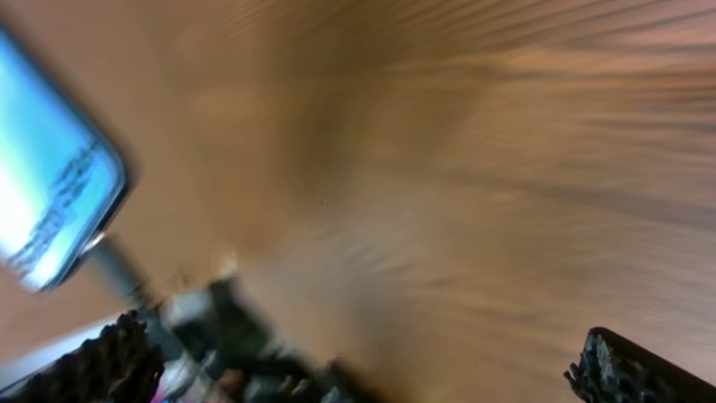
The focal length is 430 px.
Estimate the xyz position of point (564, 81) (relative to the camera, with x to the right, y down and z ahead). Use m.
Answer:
(0.103, -0.060, 0.207)

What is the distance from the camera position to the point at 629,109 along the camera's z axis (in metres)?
0.186

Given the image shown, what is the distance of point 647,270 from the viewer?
20.1 cm

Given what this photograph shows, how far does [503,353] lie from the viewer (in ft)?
1.000

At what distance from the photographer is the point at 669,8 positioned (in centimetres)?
16.2

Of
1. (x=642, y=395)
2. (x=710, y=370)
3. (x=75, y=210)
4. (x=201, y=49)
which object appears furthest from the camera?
(x=201, y=49)

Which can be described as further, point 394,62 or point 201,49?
point 201,49

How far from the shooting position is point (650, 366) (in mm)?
73

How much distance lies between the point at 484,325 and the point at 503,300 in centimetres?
3.5

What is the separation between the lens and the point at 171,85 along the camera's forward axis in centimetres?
78.6

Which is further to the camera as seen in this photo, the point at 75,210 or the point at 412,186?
the point at 412,186

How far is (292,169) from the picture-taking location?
508 millimetres

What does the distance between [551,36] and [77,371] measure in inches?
8.78

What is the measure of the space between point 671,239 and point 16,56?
0.256m

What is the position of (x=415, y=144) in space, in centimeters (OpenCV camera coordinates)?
(4.3, -4.2, 31.4)

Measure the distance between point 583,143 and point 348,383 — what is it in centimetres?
43.9

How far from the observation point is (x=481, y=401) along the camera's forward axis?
1.132 ft

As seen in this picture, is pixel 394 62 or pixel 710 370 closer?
pixel 710 370

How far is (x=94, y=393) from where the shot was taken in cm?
7.6

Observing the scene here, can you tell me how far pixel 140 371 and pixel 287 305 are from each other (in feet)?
2.017

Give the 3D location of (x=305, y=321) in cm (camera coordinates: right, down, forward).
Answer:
(-7.6, 17.7, 64.0)

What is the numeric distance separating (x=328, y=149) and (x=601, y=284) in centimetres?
27.2

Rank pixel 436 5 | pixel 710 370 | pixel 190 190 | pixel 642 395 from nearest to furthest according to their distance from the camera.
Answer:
pixel 642 395
pixel 710 370
pixel 436 5
pixel 190 190
